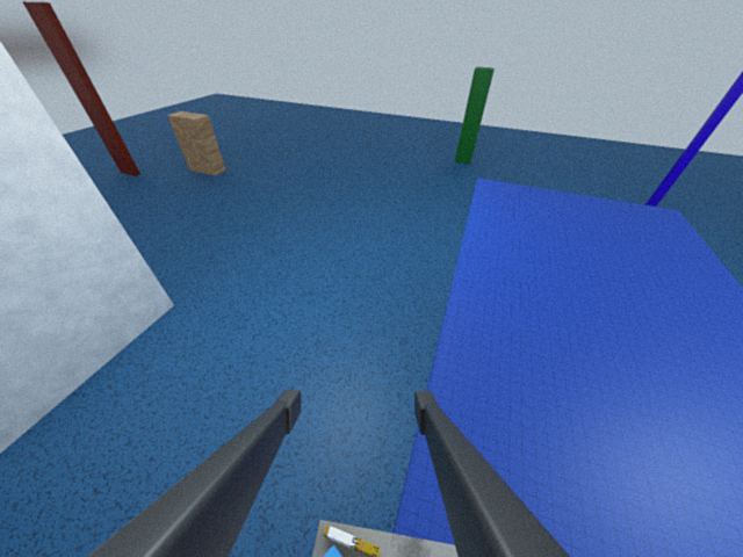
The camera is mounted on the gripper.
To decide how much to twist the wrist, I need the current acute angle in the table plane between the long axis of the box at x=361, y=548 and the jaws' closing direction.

17 deg.

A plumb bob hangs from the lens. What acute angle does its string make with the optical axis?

47 deg.

